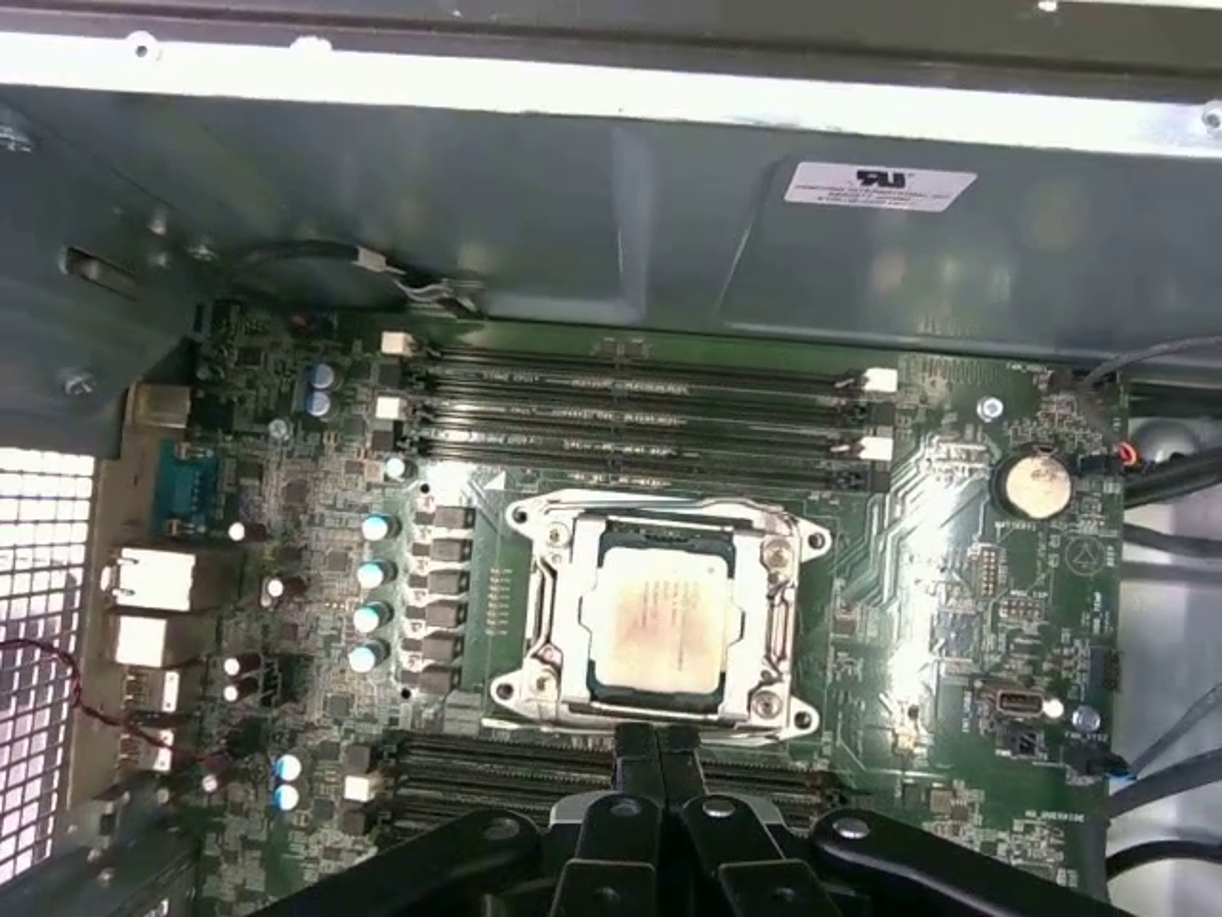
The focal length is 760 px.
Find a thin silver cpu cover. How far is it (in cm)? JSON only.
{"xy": [661, 522], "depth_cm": 23.9}
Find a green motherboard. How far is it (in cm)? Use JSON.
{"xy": [915, 629], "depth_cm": 23.7}
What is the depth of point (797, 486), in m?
0.240
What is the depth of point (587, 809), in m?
0.115
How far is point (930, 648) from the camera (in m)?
0.237
